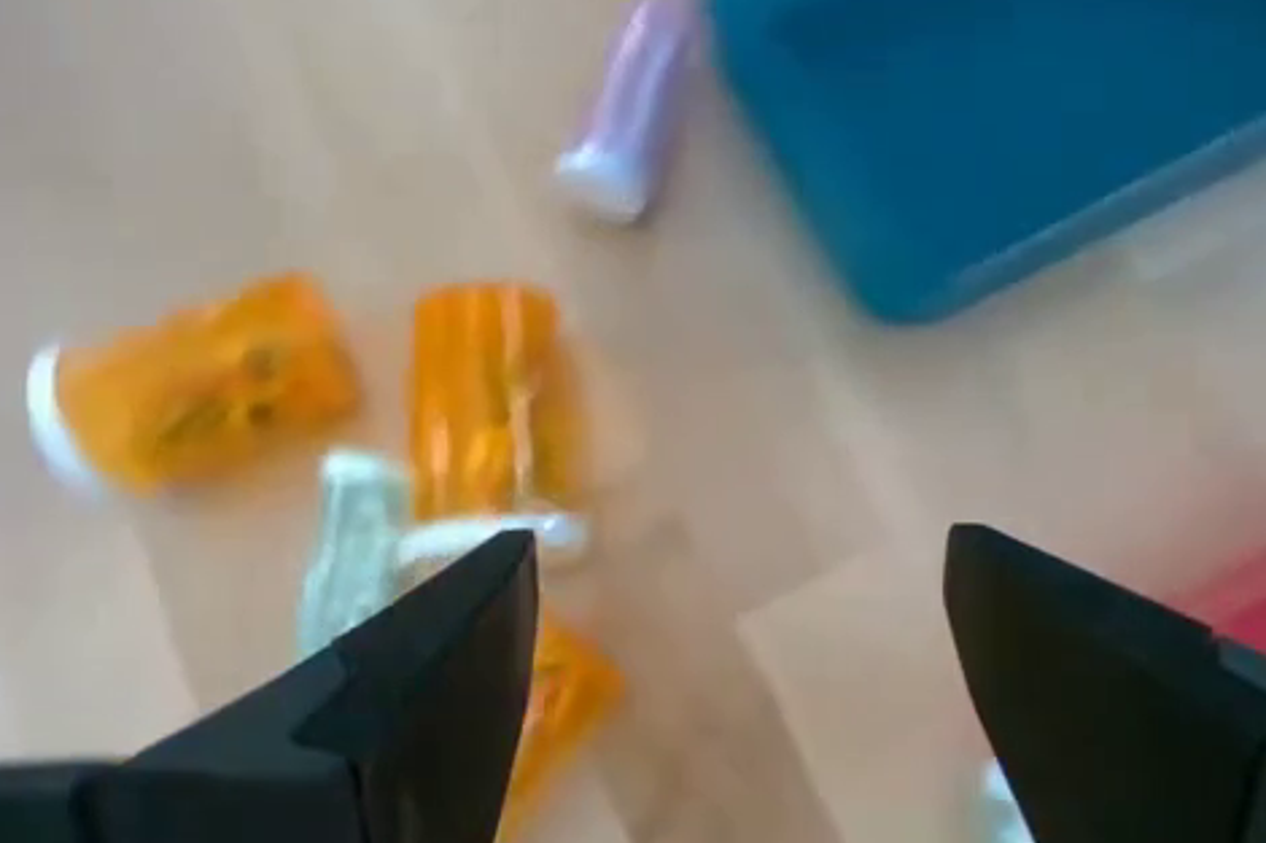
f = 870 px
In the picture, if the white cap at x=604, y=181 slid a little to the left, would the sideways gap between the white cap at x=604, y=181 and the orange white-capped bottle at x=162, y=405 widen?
no
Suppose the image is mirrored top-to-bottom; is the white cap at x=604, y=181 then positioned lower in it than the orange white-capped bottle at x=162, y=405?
yes
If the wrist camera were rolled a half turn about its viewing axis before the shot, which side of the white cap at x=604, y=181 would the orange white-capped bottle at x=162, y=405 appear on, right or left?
right
